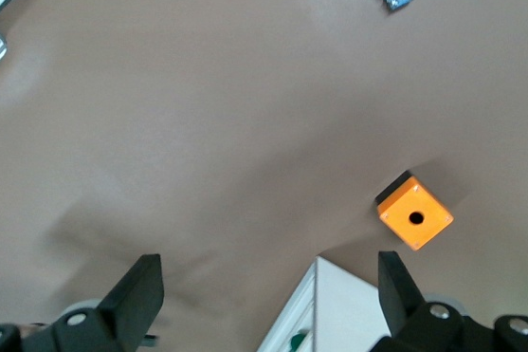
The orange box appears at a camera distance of 0.520 m.
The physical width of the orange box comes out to 0.098 m.
